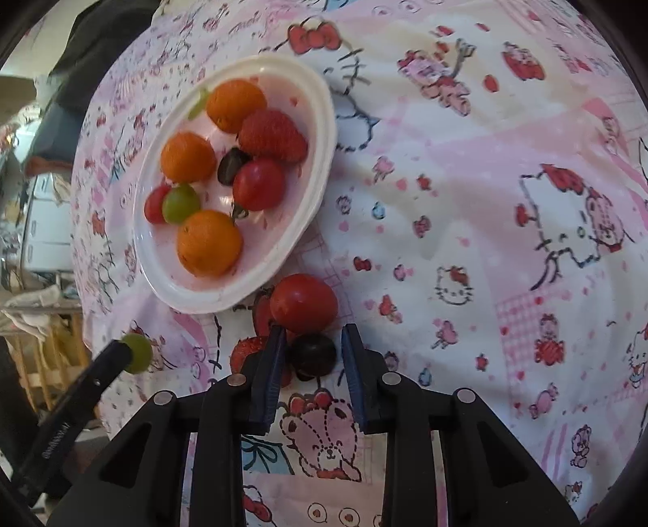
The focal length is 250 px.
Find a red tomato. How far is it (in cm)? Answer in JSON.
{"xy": [302, 303], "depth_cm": 11.2}
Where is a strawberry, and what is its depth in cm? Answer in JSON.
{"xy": [268, 134], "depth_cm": 12.8}
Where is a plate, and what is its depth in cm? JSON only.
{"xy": [293, 88], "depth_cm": 13.3}
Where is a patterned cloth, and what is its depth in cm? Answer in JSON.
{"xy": [478, 231], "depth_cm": 8.7}
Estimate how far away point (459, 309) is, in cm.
9.2
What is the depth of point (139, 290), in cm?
20.5
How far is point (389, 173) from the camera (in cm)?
10.5
